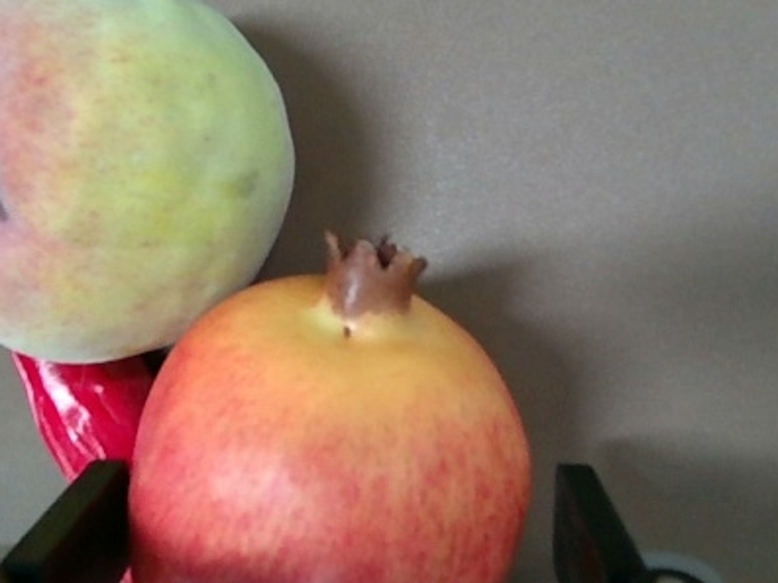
To line the gripper up with the pomegranate located at (329, 460) in its own frame, it must move 0.026 m up.
